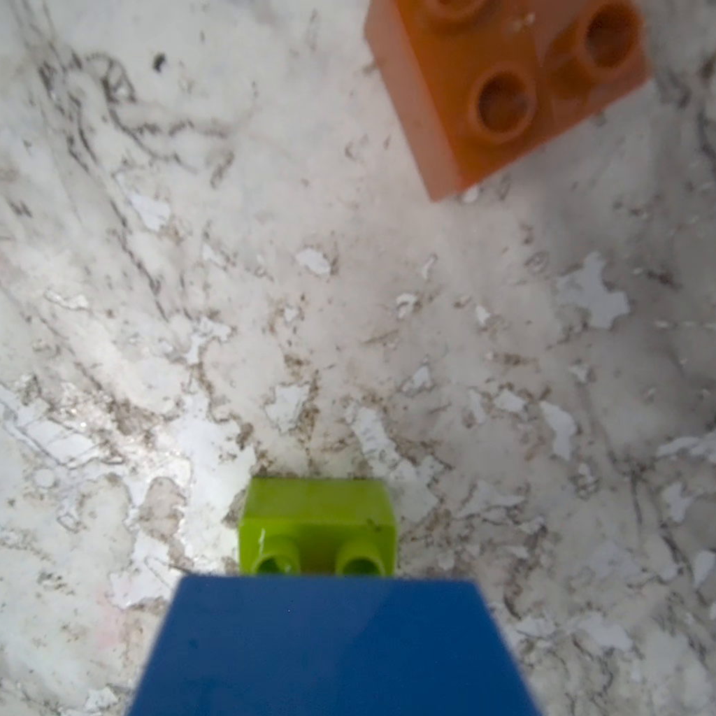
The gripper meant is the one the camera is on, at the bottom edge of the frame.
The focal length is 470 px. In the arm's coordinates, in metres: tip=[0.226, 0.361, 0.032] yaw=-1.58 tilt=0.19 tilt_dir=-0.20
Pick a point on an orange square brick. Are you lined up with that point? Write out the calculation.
Orange square brick: at (498, 74)
Spot straight below the gripper: (302, 599)
Gap right in the picture ≈ 0.027 m
Gap up in the picture ≈ 0.100 m
Picture right, in the arm's axes = (cos(yaw), sin(yaw)) = (cos(-1.58), sin(-1.58)) = (-0.009, -1.000)
Picture up, in the arm's axes = (-sin(yaw), cos(yaw)) = (1.000, -0.009)
Move = gap right * picture right + gap up * picture up = 0.027 * (-0.009, -1.000) + 0.100 * (1.000, -0.009) = (0.100, -0.028) m
Target = tip + move = (0.226, 0.361) + (0.100, -0.028) = (0.326, 0.333) m
Distance to move = sqrt(0.100^2 + (-0.028)^2) = 0.104 m
Lined up (within 0.02 m)? 0.104 >= 0.02, so no
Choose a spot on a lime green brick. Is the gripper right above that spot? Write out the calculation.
Lime green brick: at (316, 526)
Spot straight below the gripper: (302, 599)
Gap right in the picture ≈ 0.002 m
Gap up in the picture ≈ 0.029 m
Picture right, in the arm's axes = (cos(yaw), sin(yaw)) = (cos(-1.58), sin(-1.58)) = (-0.009, -1.000)
Picture up, in the arm's axes = (-sin(yaw), cos(yaw)) = (1.000, -0.009)
Move = gap right * picture right + gap up * picture up = 0.002 * (-0.009, -1.000) + 0.029 * (1.000, -0.009) = (0.029, -0.002) m
Target = tip + move = (0.226, 0.361) + (0.029, -0.002) = (0.255, 0.359) m
Distance to move = sqrt(0.029^2 + (-0.002)^2) = 0.029 m
Lined up (within 0.02 m)? 0.029 >= 0.02, so no
